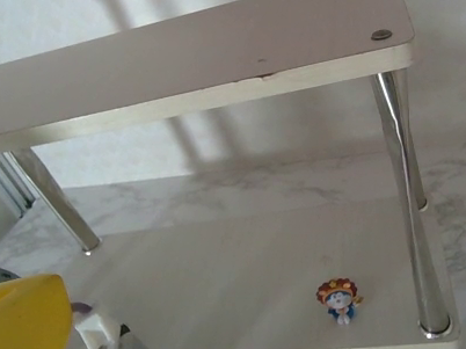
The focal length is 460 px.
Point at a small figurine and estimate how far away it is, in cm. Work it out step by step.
Position in the image: (335, 293)
Edges: (328, 310), (356, 286)
Apparent size = sqrt((356 - 328)^2 + (310 - 286)^2) = 37 px
True size ≈ 3.6 cm
Depth = focal length * true size / apparent size = 460 * 3.6 / 37 = 44.8 cm
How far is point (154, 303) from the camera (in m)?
0.534
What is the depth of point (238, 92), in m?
0.282
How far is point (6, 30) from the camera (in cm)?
75.3
